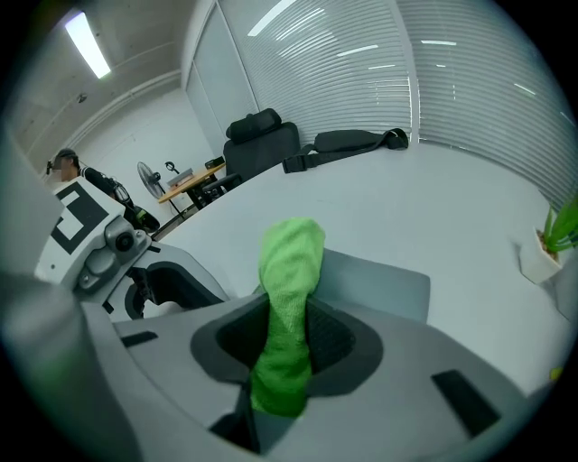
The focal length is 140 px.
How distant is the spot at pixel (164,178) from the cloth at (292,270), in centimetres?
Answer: 330.8 centimetres.
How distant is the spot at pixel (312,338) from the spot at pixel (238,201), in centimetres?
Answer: 33.5 centimetres.
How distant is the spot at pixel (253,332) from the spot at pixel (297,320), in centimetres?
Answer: 3.2 centimetres.
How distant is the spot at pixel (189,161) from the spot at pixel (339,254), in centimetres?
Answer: 337.2 centimetres.
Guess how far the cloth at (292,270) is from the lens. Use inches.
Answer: 4.0 inches.
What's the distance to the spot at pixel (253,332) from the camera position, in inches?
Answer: 2.8 inches.
